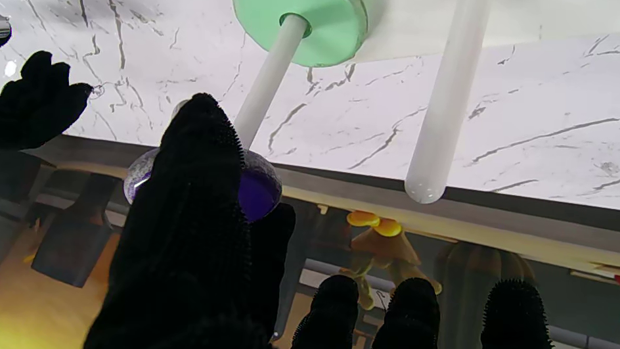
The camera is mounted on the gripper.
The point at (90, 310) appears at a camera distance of 72 cm.
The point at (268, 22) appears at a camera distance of 16 cm.
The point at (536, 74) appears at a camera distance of 20 cm.
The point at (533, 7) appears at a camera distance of 13 cm.
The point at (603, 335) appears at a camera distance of 46 cm.
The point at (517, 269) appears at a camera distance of 52 cm.
